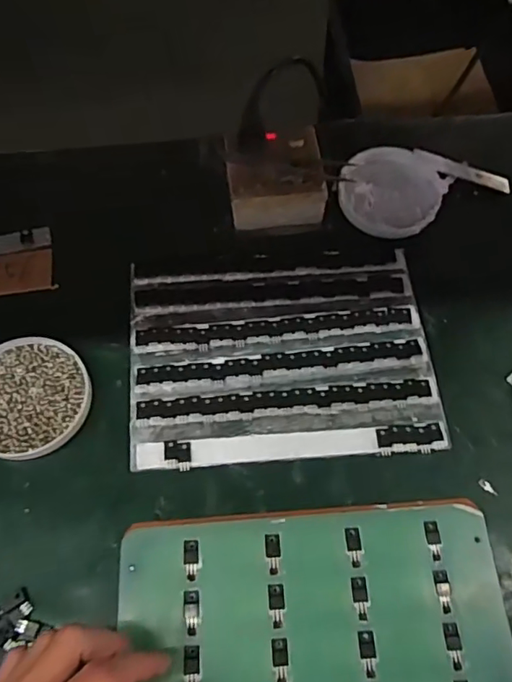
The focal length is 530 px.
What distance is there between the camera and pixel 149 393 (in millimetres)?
431

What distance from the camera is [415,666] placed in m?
0.32

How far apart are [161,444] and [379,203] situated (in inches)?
12.25

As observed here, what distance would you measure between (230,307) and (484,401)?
0.750ft

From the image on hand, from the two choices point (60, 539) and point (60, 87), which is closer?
point (60, 539)

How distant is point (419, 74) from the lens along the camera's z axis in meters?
1.30

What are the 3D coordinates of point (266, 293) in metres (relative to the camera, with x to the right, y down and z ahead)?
(0.010, -0.041, 0.470)

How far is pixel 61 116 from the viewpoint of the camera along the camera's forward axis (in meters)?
1.78

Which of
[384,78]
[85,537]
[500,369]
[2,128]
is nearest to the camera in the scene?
[85,537]

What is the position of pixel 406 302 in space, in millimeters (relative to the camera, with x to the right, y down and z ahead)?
(133, -34, 463)

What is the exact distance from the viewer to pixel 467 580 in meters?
0.34

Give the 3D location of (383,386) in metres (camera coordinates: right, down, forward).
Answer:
(0.104, 0.038, 0.427)

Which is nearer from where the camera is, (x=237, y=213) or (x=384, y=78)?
(x=237, y=213)

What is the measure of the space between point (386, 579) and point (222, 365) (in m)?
0.20

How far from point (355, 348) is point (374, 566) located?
0.573 feet

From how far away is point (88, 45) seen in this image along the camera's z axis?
1958 mm

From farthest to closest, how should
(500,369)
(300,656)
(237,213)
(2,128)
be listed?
(2,128)
(237,213)
(500,369)
(300,656)

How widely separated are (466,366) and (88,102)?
1.90 m

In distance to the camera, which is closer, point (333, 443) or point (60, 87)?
point (333, 443)

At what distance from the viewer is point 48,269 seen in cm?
50.2

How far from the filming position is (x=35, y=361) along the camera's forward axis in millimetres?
447

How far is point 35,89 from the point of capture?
172.2 centimetres

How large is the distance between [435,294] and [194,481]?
266 millimetres
